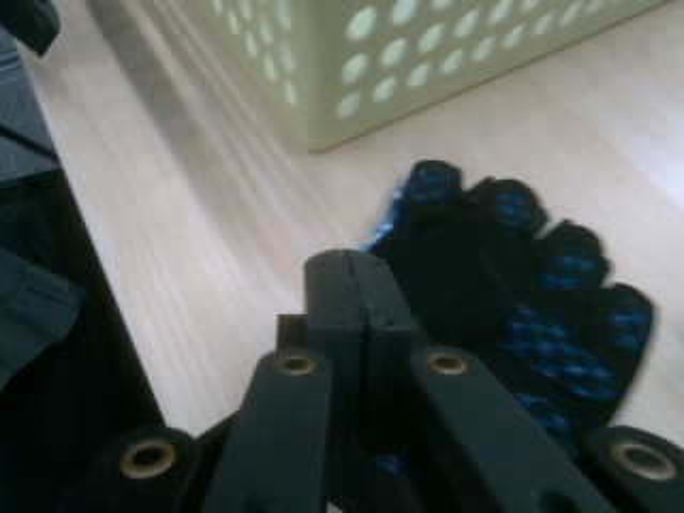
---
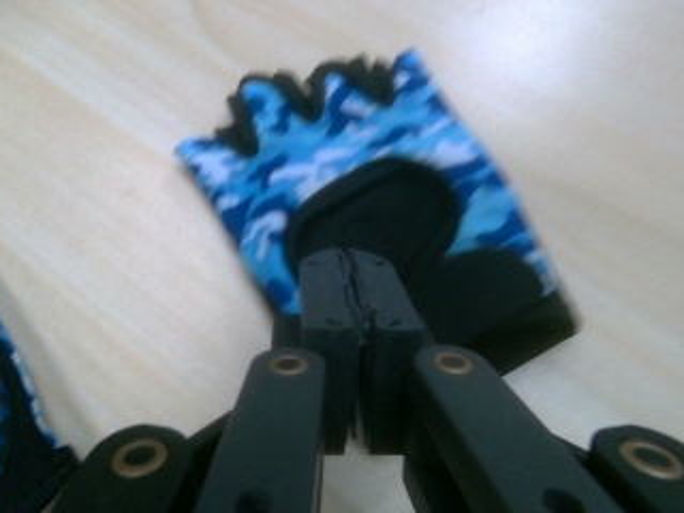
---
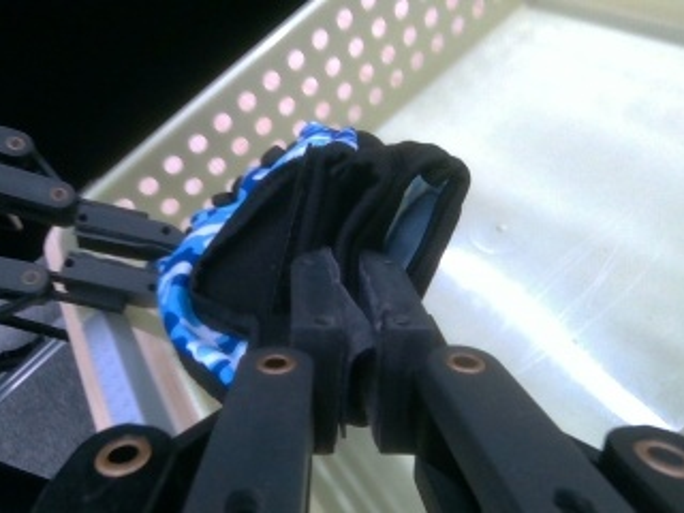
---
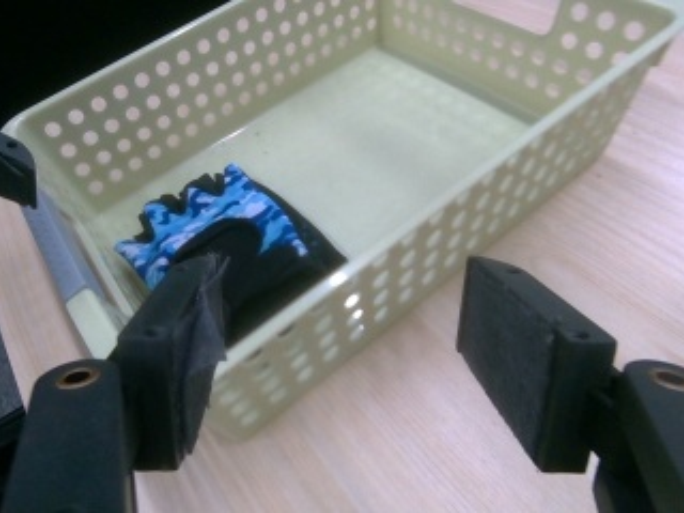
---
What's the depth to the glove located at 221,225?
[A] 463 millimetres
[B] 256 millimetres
B
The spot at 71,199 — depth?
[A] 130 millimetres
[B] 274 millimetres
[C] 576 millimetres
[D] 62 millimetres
B
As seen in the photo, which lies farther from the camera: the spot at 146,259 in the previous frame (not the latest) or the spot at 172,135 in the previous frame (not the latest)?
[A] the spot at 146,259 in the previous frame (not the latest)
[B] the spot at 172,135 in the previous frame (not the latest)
B
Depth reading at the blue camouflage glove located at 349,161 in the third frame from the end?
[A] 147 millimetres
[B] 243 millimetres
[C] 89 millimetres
A
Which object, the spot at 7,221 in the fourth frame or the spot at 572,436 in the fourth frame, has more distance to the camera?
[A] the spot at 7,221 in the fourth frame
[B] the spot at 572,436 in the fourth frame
A
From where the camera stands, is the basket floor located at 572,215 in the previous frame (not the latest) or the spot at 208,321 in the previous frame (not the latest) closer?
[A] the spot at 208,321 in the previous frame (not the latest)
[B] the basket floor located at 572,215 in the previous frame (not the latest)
A
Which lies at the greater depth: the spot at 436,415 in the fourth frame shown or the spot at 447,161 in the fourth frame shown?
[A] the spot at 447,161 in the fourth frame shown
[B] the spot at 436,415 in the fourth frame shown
A
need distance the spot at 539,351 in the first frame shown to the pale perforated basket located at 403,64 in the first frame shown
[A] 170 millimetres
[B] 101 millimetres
B
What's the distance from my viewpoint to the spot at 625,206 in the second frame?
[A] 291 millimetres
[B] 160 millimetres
B
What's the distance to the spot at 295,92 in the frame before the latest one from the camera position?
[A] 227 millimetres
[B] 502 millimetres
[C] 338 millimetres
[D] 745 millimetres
A
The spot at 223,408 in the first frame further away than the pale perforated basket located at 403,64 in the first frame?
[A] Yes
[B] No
B
